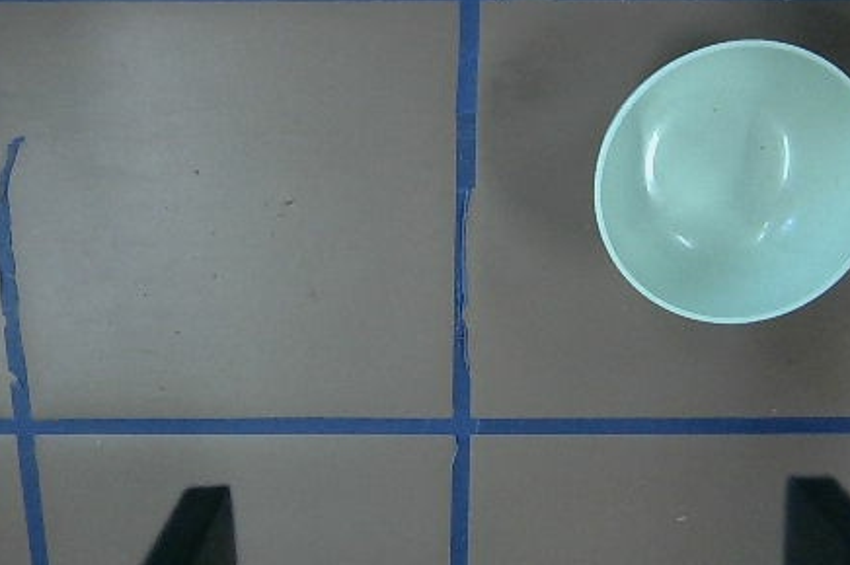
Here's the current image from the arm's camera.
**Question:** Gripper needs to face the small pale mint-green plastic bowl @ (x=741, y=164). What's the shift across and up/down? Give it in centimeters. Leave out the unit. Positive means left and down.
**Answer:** [-14.3, -2.9]

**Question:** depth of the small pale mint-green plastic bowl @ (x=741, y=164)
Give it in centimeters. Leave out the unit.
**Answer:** 46.3

